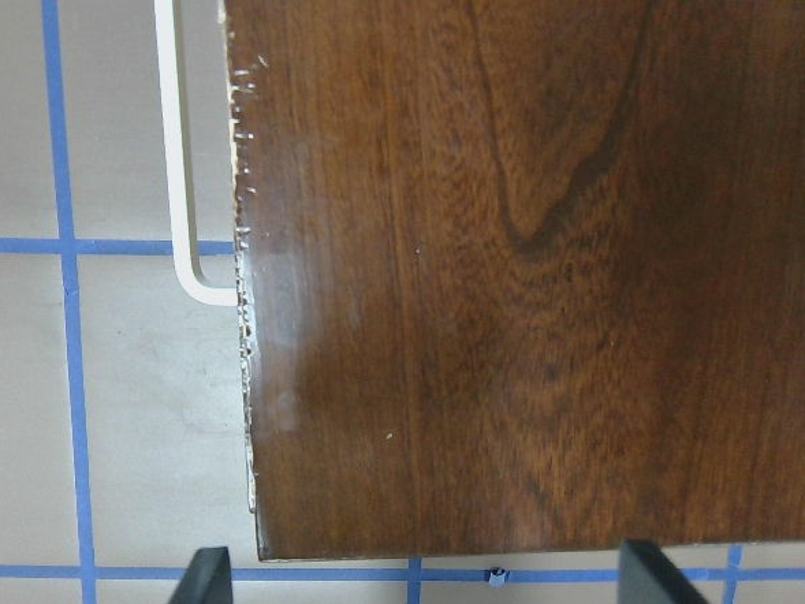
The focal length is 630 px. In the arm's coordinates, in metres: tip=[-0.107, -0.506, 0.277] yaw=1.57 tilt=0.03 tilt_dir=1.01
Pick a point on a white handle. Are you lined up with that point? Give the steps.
White handle: pixel (179, 164)
Going straight down, the gripper lands at: (400, 457)
Gap right in the picture ≈ -0.090 m
Gap up in the picture ≈ 0.115 m
Picture right, in the arm's axes = (cos(yaw), sin(yaw)) = (cos(1.57), sin(1.57)) = (0.001, 1.000)
Picture up, in the arm's axes = (-sin(yaw), cos(yaw)) = (-1.000, 0.001)
Move = gap right * picture right + gap up * picture up = -0.090 * (0.001, 1.000) + 0.115 * (-1.000, 0.001) = (-0.115, -0.090) m
New position = tip + move = (-0.107, -0.506) + (-0.115, -0.090) = (-0.222, -0.596) m
Length of the move = sqrt((-0.115)^2 + (-0.090)^2) = 0.146 m
Lined up (within 0.02 m)? 0.146 >= 0.02, so no
